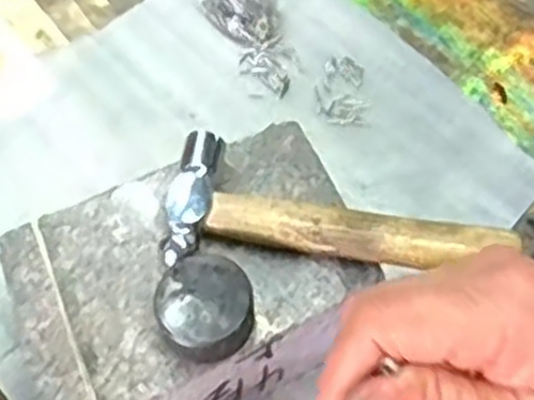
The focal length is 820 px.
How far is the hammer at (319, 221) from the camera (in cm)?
36.3
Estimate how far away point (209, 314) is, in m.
0.320
